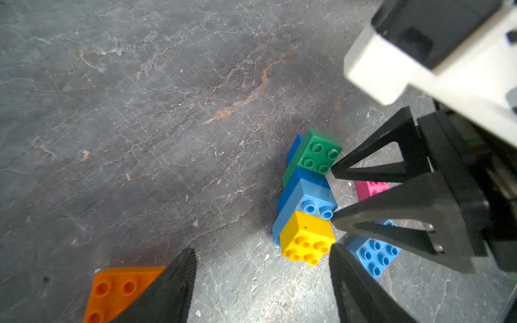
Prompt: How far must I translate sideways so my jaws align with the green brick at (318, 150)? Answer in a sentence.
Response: The TCP must translate sideways to align with the green brick at (318, 150), by 5.3 cm right.

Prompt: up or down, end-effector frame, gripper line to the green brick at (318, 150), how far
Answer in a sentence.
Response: Aligning the fingers with the green brick at (318, 150), as seen in the wrist camera, takes a vertical move of 1.8 cm up.

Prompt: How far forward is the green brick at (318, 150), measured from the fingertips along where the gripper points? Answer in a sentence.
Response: Depth-wise, along the approach, the green brick at (318, 150) lies in front of the fingers by 8.8 cm.

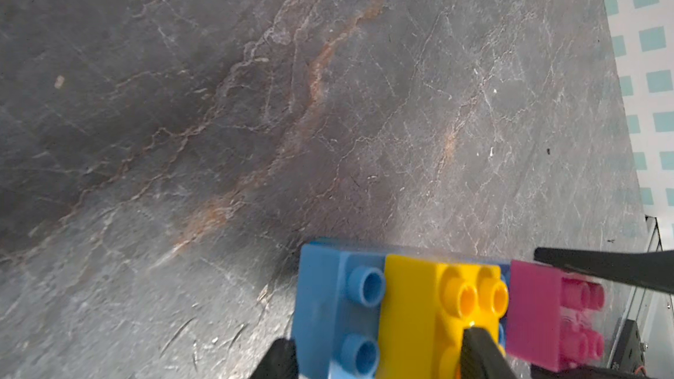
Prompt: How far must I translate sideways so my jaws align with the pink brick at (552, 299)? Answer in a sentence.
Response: The TCP must translate sideways to align with the pink brick at (552, 299), by 6.3 cm right.

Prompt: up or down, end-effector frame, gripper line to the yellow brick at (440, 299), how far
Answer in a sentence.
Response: Aligning the fingers with the yellow brick at (440, 299), as seen in the wrist camera, takes a vertical move of 1.0 cm up.

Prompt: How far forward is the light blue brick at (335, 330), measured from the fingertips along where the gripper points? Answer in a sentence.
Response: Depth-wise, along the approach, the light blue brick at (335, 330) lies in front of the fingers by 0.5 cm.

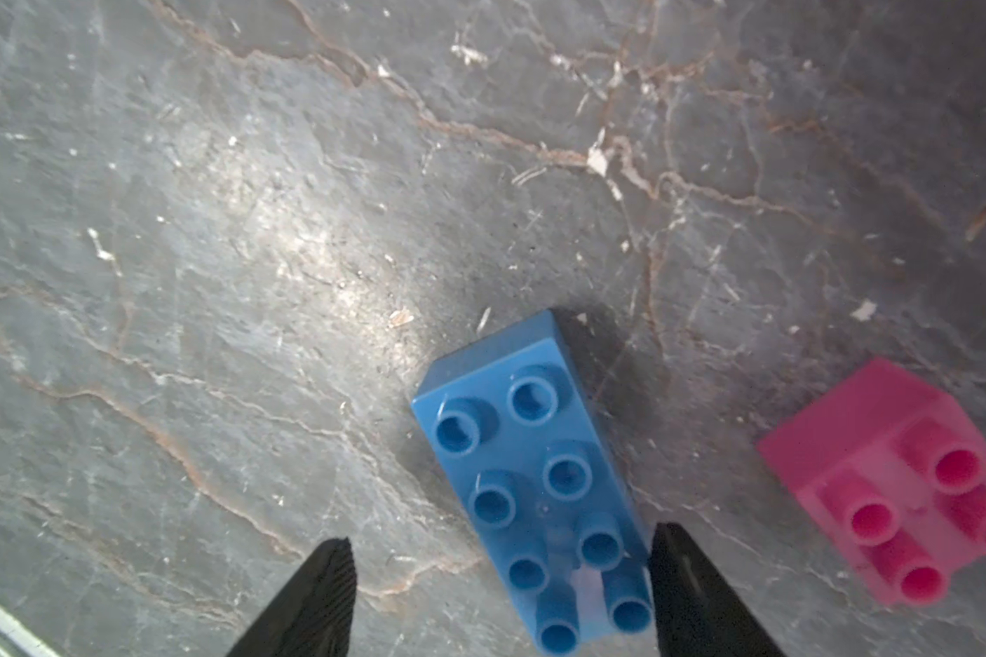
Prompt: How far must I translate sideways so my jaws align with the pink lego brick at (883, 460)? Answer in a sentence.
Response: The TCP must translate sideways to align with the pink lego brick at (883, 460), by 7.2 cm right.

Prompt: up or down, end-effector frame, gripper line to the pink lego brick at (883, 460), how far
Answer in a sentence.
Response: Aligning the fingers with the pink lego brick at (883, 460), as seen in the wrist camera, takes a vertical move of 2.5 cm up.

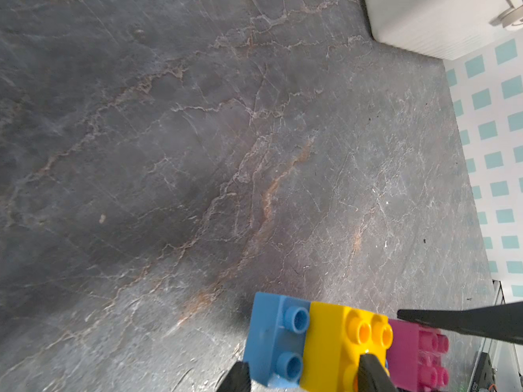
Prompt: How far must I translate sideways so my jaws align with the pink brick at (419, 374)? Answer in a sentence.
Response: The TCP must translate sideways to align with the pink brick at (419, 374), by 6.1 cm right.

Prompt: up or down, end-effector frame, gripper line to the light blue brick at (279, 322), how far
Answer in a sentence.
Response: Aligning the fingers with the light blue brick at (279, 322), as seen in the wrist camera, takes a vertical move of 1.2 cm up.

